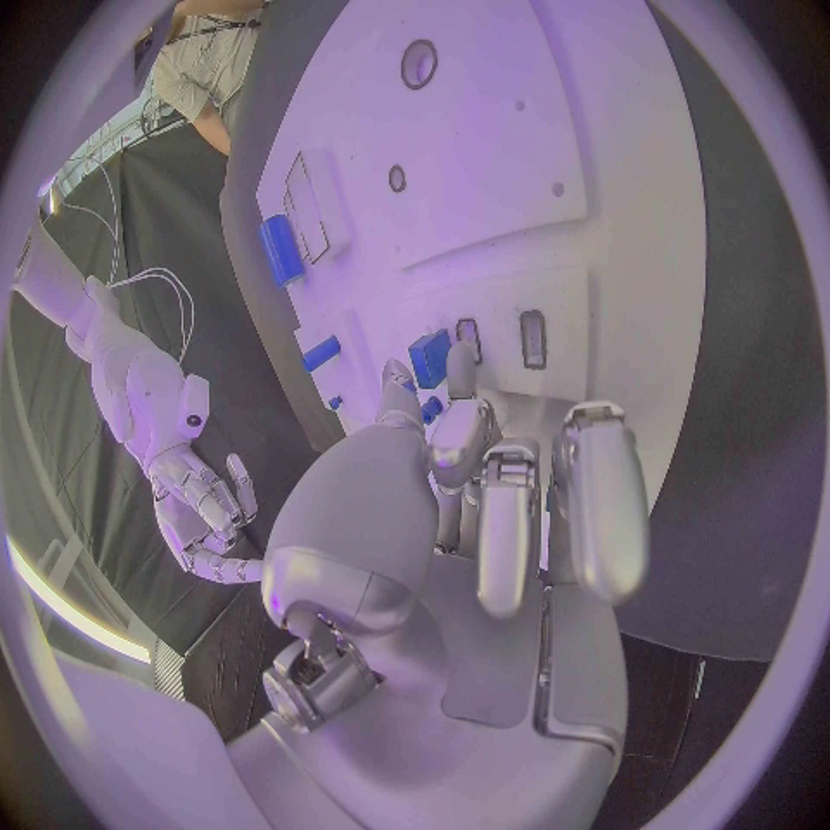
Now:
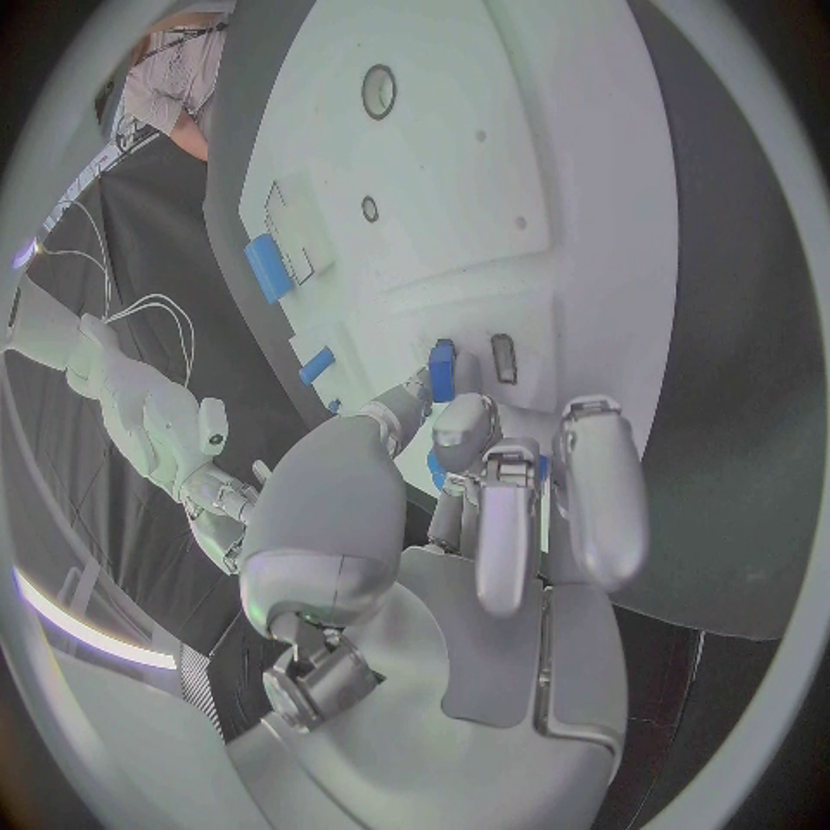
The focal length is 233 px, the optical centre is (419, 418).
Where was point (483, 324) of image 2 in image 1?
[511, 300]
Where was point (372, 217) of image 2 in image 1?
[399, 187]
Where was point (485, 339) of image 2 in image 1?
[513, 317]
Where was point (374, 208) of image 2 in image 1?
[402, 177]
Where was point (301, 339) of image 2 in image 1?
[306, 328]
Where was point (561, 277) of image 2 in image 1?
[595, 252]
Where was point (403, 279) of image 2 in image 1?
[426, 253]
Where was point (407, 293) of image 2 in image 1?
[428, 271]
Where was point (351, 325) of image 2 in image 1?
[362, 312]
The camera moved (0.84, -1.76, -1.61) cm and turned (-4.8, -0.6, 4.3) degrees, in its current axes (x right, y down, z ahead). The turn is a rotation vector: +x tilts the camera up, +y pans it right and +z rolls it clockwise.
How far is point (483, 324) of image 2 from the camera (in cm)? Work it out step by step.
In image 1: (511, 300)
Lens distortion: too large to triangulate
Estimated depth ≈ 11.0 cm
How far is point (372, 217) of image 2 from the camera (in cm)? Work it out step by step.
In image 1: (399, 187)
Lens distortion: too large to triangulate
Estimated depth ≈ 11.1 cm
